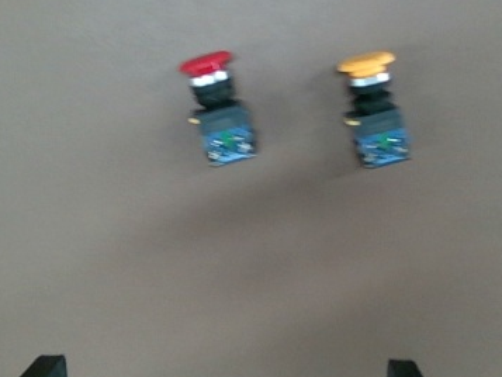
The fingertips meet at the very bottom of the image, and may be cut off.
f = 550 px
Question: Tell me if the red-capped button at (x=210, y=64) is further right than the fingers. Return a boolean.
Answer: false

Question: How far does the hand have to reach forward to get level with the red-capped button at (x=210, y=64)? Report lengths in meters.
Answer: 0.228 m

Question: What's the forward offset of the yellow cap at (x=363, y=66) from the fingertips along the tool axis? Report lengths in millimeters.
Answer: 234 mm

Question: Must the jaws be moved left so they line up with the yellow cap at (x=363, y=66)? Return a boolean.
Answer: false

